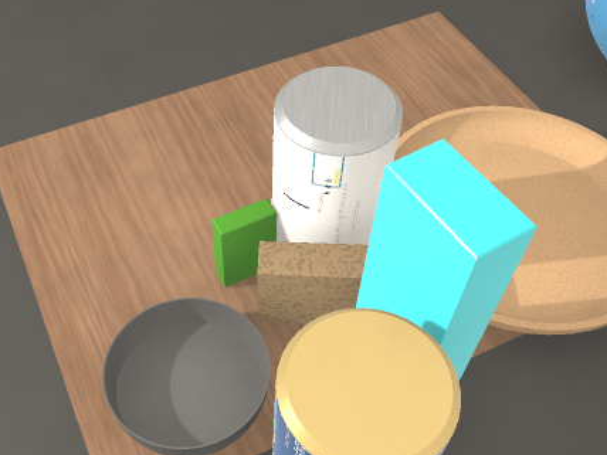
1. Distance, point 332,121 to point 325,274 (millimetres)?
83 mm.
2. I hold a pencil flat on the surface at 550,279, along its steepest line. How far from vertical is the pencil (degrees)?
90 deg.
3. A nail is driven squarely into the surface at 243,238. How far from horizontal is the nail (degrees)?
0 deg.
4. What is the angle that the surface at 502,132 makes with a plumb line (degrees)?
58 deg.
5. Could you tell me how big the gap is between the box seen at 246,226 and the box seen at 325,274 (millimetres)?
12 mm.
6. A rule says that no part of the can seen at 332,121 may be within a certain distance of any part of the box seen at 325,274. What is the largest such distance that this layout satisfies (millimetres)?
4 mm.
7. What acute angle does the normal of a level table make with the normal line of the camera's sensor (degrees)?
39 deg.
